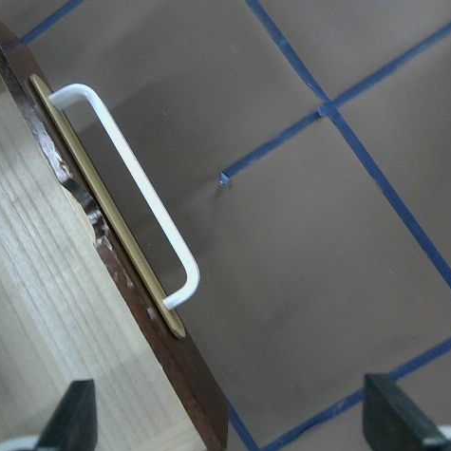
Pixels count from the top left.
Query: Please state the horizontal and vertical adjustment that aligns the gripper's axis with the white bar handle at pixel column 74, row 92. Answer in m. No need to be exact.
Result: Left 0.09 metres and up 0.14 metres
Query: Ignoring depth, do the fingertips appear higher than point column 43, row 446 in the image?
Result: Yes
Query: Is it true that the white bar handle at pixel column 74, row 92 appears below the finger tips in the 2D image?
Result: No
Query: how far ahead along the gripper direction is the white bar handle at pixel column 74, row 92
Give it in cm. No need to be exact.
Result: Around 15 centimetres
